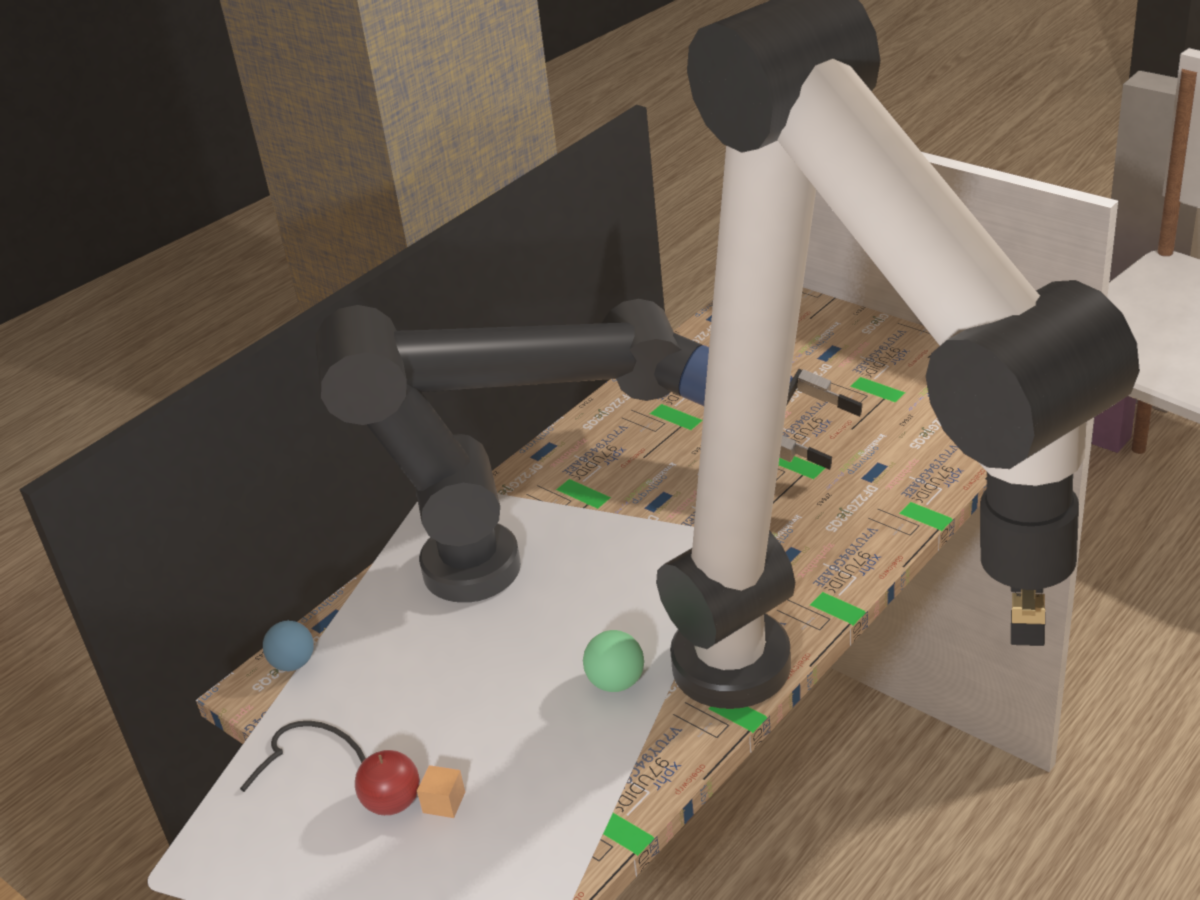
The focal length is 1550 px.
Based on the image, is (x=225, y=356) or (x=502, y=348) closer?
(x=502, y=348)

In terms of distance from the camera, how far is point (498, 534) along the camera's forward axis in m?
1.868

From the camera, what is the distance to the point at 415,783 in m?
1.567

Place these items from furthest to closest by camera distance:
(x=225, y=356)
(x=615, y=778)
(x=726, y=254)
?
(x=225, y=356)
(x=615, y=778)
(x=726, y=254)

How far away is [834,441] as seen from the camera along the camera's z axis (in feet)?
6.573

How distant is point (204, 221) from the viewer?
4.336 metres

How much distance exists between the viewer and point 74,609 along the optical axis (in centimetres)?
183.0

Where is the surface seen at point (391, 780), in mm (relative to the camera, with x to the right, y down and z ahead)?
(-208, 330, 1550)

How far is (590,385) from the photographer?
2.476 m

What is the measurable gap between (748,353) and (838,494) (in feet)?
2.020

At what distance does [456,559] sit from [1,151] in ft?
8.429

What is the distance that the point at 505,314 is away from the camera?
2.254 metres

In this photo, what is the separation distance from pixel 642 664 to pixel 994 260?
726mm

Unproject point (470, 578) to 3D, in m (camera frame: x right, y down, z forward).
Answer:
(-0.151, 0.150, 1.810)

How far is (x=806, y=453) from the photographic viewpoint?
6.100 ft

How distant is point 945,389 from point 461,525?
79.5 centimetres

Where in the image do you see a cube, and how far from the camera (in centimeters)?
[441, 791], 155.8 centimeters

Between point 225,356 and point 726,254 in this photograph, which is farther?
point 225,356
